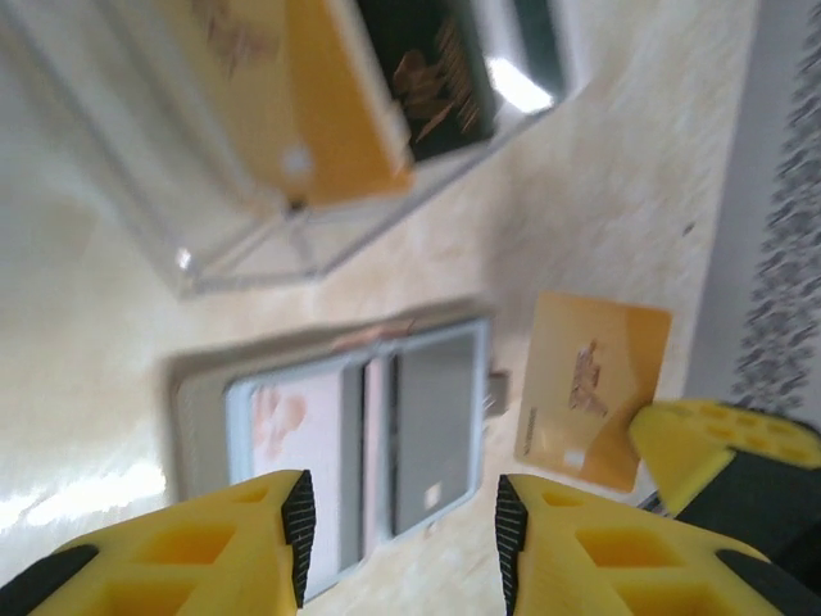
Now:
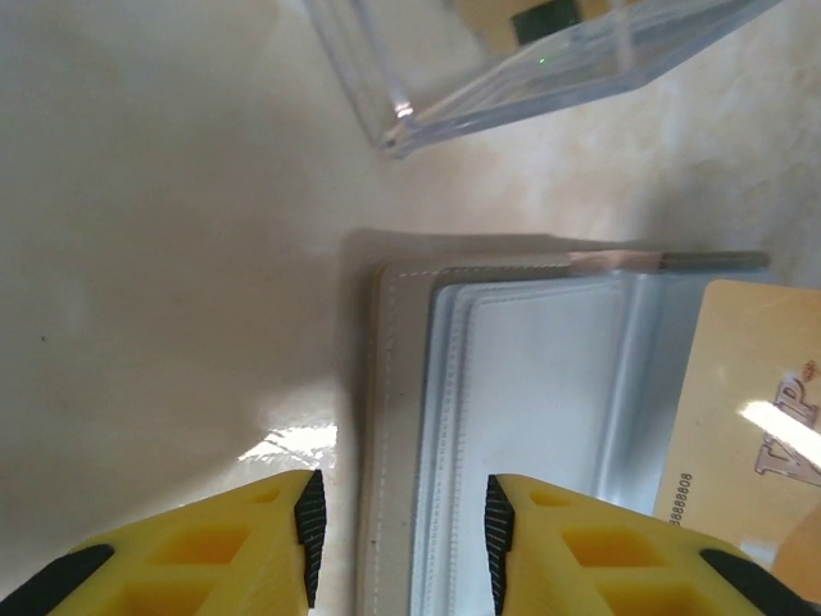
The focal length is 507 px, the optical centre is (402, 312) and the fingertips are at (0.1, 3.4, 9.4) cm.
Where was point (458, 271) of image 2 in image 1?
[242, 372]
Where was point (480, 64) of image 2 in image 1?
[247, 225]
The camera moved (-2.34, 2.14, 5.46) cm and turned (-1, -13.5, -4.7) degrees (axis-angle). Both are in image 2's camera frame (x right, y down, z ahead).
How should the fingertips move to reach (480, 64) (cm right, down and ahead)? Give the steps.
In image 1: (247, 225)
Lens distortion: small
Without the rotation = (247, 225) rotated by (1, 13.5, 4.7) degrees = (378, 212)
Shift in y = 212 − 64 = 148 px
Pixels from centre = 212 − 312 = -100 px
Depth = (focal length × move down − pixels from centre × move ahead) ÷ shift = (507 × 2.14 − (-100) × 5.46) ÷ 148 = (1084.98 − (-546)) ÷ 148 = 1630.98 ÷ 148 = 11.0 cm
Right of the camera = (x − centre x) × depth ÷ focal length = (480 − 402) × 11.0 ÷ 507 = 1.7 cm
Down from the camera = (y − centre y) × depth ÷ focal length = (64 − 312) × 11.0 ÷ 507 = -5.4 cm
Offset = (right, down, depth) − fingertips = (1.7, -5.4, 11.0) − (0.1, 3.4, 9.4) = (1.6, -8.8, 1.6) cm
Would the fingertips close on that exact spot? no
